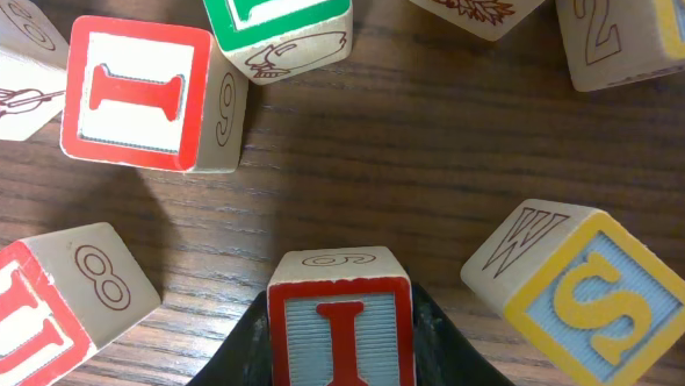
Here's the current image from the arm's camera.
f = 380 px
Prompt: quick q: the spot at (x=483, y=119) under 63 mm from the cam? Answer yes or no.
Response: No.

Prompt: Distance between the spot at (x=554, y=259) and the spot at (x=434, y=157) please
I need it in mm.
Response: 42 mm.

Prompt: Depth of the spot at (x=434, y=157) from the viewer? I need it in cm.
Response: 10.7 cm.

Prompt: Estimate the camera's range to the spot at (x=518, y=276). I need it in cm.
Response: 8.0 cm.

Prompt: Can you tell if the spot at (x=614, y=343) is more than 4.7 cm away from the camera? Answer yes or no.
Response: Yes.

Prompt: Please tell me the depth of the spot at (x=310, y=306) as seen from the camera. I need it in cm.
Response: 7.9 cm.

